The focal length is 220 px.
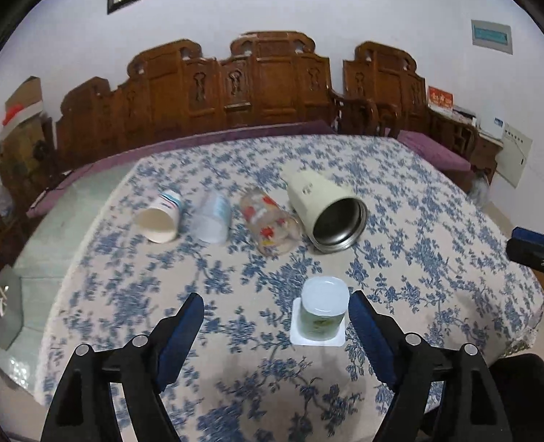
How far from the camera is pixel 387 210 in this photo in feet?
1.302

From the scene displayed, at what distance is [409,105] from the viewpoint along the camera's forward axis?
1263 mm

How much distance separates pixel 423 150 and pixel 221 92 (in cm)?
119.3

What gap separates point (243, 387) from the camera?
0.584 ft

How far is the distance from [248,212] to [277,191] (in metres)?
0.147

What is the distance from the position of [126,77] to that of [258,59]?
2.959 feet

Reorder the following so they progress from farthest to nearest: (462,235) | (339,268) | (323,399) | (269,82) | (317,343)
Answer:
(269,82), (462,235), (339,268), (317,343), (323,399)

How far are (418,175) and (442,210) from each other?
169mm

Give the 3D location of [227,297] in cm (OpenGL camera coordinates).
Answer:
(-5.6, -9.6, -26.8)

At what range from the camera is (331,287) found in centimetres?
20.4

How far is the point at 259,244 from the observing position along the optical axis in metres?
0.336

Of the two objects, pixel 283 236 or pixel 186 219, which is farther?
pixel 186 219

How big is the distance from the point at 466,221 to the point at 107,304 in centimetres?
71.0

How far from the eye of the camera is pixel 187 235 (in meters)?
0.363

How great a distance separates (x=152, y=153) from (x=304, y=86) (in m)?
0.992

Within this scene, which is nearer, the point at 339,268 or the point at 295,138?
the point at 339,268

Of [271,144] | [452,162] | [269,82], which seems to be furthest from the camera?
[269,82]

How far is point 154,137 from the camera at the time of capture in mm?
1249

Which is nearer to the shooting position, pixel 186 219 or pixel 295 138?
pixel 186 219

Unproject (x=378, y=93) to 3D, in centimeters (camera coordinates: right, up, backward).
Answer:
(73.0, 90.1, -123.9)

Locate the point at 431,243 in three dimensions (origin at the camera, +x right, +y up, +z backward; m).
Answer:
(0.281, -0.035, -0.321)

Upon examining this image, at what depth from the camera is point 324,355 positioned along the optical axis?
0.663ft

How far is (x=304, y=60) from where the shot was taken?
1.132 meters
